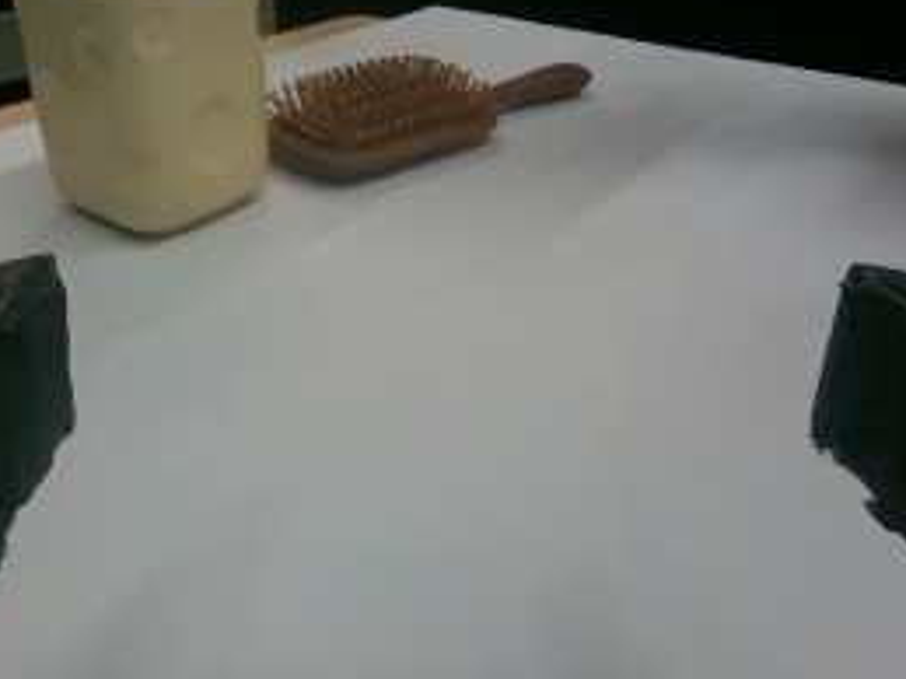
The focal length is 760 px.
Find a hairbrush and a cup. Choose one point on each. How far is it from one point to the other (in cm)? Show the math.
Hairbrush: at (372, 113), depth: about 39.2 cm
Cup: at (138, 12), depth: about 28.0 cm
Difference across the image: about 8.8 cm
Depth difference = 39.2 - 28.0 = 11.2 cm
Straight-line distance = sqrt(difference across the image^2 + depth difference^2) = sqrt(8.8^2 + 11.2^2) = 14.2 cm
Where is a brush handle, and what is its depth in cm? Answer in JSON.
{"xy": [554, 82], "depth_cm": 49.1}
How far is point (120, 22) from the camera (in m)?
0.280
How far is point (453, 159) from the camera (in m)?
0.415
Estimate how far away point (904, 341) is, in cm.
7.6
